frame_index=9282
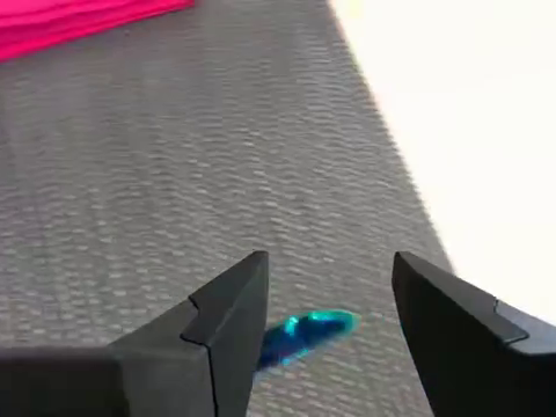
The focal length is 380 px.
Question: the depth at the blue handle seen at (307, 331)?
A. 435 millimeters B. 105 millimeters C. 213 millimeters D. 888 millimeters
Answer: C. 213 millimeters

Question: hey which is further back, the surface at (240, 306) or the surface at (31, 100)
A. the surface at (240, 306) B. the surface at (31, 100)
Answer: B. the surface at (31, 100)

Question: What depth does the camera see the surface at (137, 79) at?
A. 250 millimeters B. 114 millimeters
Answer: A. 250 millimeters

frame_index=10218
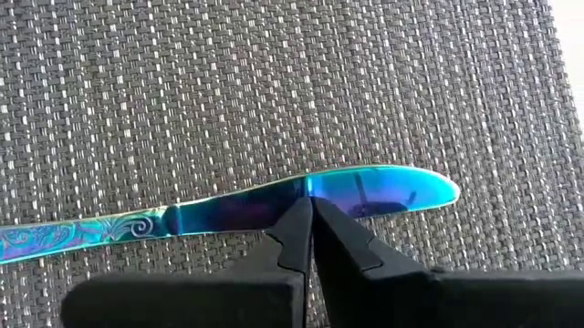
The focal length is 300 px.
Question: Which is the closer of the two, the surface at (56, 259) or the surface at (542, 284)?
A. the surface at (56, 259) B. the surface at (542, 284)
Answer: B. the surface at (542, 284)

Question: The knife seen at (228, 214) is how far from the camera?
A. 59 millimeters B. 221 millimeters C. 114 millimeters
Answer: C. 114 millimeters

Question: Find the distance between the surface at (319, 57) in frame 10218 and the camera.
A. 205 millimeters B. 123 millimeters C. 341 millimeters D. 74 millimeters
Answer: B. 123 millimeters

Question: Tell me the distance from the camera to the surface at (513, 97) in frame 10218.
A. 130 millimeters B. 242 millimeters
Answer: A. 130 millimeters

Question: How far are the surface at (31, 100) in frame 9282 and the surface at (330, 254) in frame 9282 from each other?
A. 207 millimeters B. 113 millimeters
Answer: A. 207 millimeters

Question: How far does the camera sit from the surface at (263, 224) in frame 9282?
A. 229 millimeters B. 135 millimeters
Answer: A. 229 millimeters

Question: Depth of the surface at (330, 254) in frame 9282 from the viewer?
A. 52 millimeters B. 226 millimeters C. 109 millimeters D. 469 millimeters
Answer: B. 226 millimeters

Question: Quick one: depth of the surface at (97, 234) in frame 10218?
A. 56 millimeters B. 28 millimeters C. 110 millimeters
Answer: C. 110 millimeters

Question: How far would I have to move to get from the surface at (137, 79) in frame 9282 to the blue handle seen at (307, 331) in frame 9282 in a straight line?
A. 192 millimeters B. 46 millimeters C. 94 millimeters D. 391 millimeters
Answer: A. 192 millimeters

